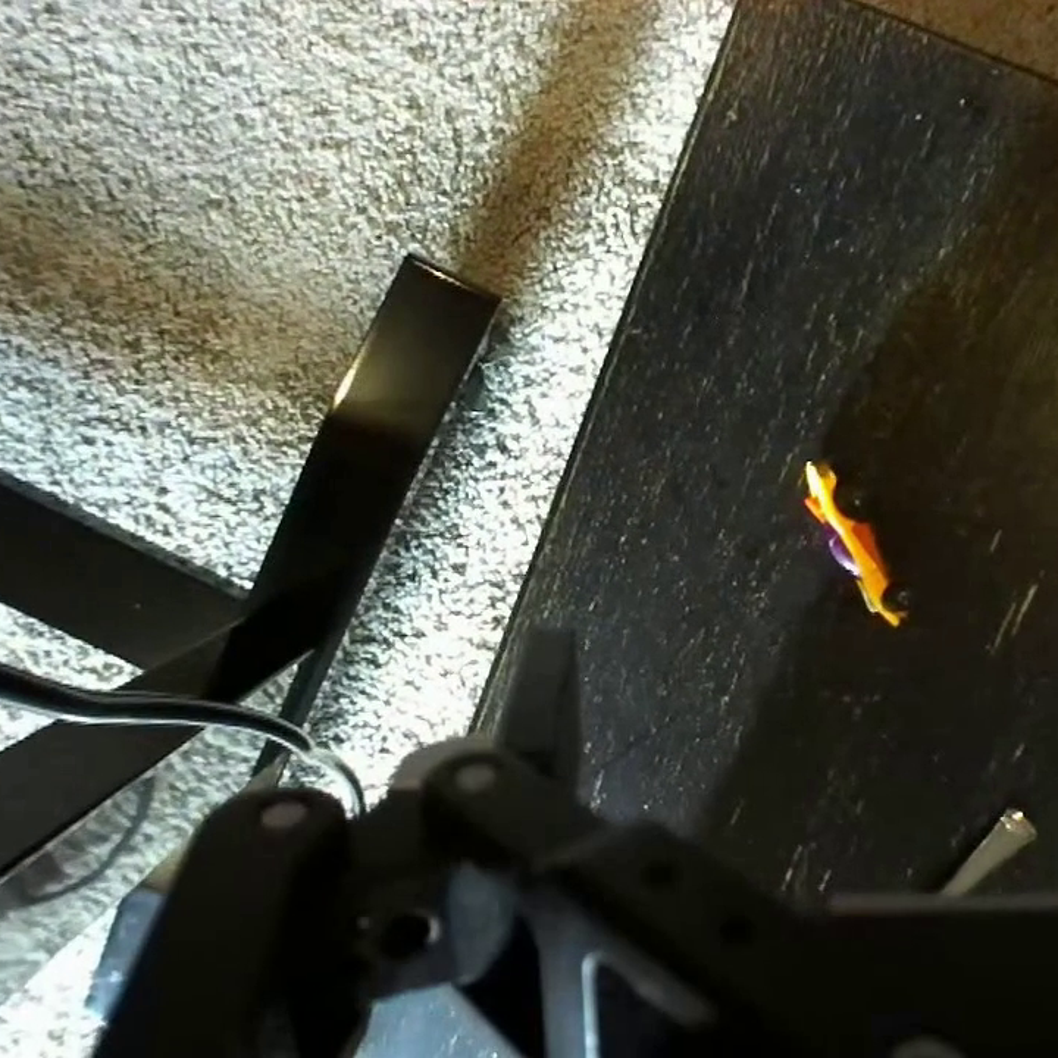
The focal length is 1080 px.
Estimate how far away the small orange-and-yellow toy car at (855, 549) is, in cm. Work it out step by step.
True size ~ 7.9 cm
Endpoints: (810, 462), (894, 625)
Size in pixels = sqrt((894 - 810)**2 + (625 - 462)**2) = 183 px
Distance = focal length * true size / size in pixels = 1080 * 7.9 / 183 = 46.6 cm
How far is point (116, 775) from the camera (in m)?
0.495
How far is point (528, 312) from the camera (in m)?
0.842
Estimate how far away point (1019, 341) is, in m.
0.433
